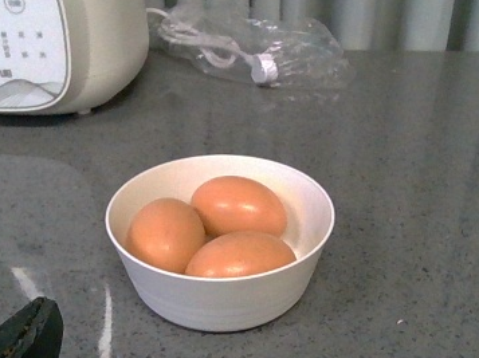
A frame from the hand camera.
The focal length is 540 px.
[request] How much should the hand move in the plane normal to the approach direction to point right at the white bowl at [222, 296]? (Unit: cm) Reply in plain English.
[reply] Move the gripper 1.0 centimetres to the left and 8.7 centimetres down.
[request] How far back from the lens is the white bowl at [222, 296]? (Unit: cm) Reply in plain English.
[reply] Approximately 23.5 centimetres.
